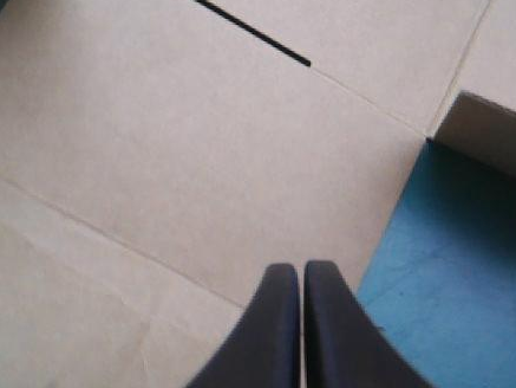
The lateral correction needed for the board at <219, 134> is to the left.
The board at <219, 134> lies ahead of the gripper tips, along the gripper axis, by 6 inches.
